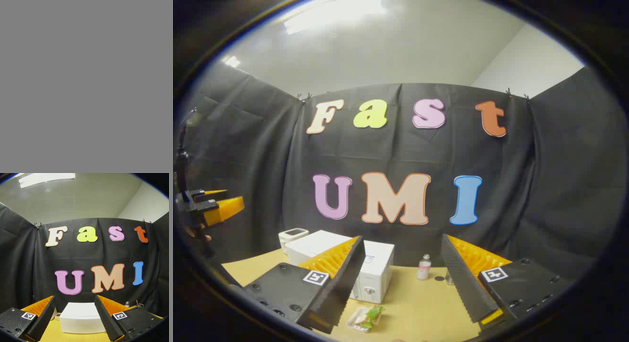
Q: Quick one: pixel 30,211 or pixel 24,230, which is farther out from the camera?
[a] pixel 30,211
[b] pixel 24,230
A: a
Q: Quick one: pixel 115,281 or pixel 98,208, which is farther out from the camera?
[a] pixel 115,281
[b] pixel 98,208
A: b
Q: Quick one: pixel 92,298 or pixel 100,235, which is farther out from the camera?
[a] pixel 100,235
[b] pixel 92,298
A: a
